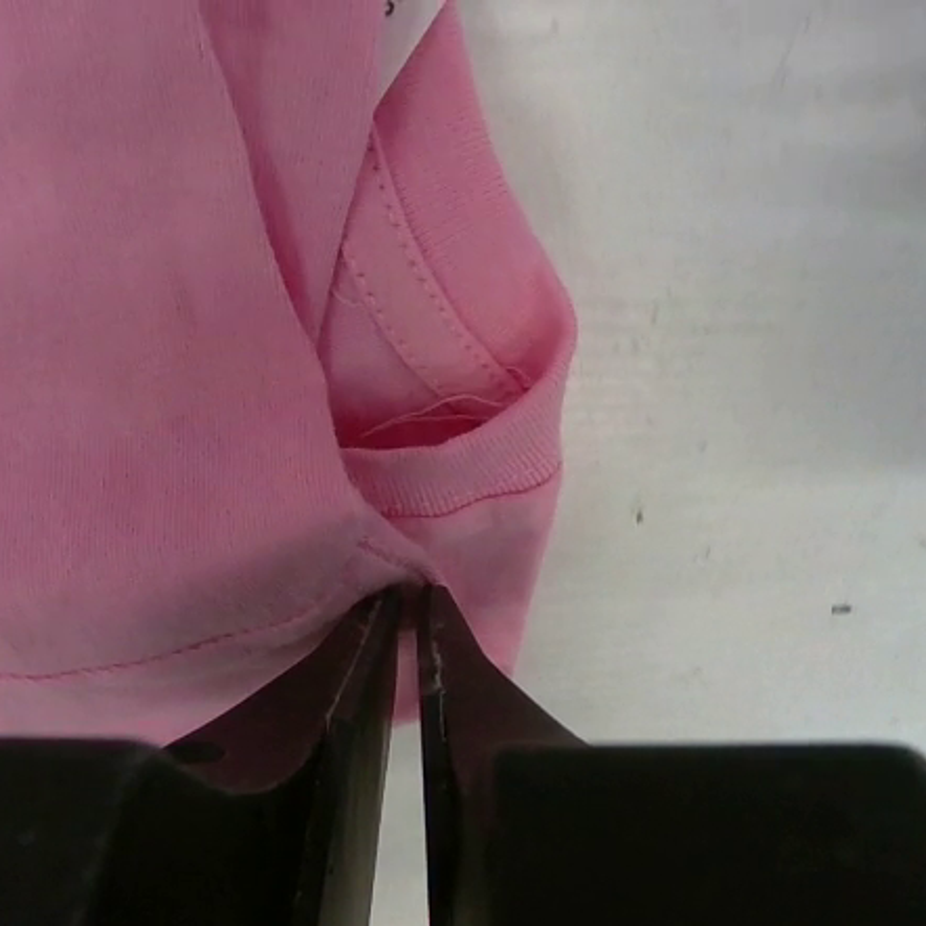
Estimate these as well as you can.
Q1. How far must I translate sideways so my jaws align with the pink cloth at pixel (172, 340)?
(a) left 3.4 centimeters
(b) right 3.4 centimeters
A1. a

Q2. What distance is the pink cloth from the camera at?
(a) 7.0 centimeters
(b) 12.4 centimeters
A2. b

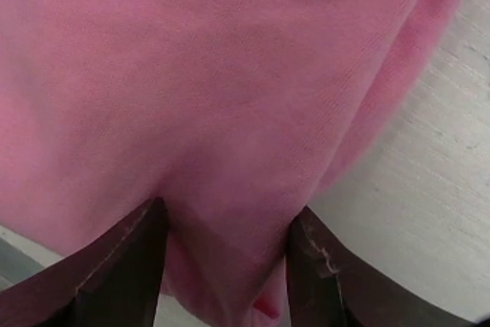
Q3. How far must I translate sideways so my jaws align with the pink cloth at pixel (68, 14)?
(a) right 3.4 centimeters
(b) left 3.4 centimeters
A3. b

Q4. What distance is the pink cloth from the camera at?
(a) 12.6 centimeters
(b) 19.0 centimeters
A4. a

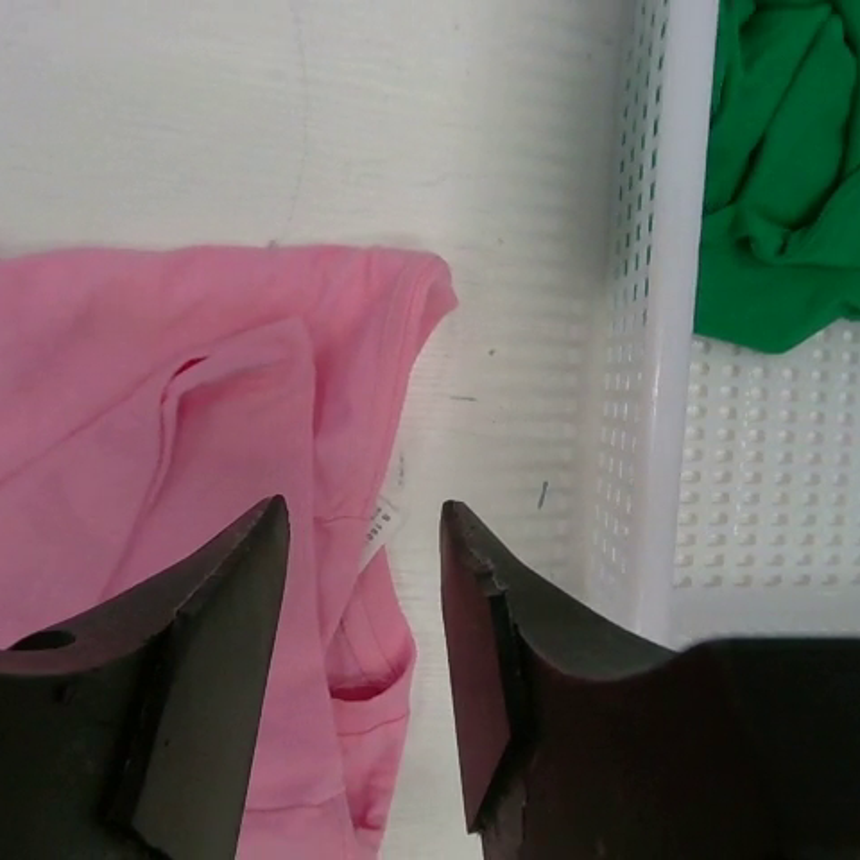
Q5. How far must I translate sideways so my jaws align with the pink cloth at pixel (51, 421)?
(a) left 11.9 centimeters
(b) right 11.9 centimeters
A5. a

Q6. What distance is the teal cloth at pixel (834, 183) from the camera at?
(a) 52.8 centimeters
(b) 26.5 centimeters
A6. b

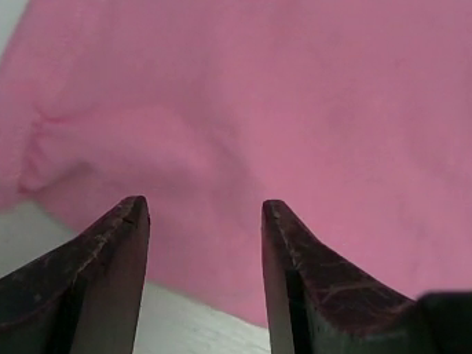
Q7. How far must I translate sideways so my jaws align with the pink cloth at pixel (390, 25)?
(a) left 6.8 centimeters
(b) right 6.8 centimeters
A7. b

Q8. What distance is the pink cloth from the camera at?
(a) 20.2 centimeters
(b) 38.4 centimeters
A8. a

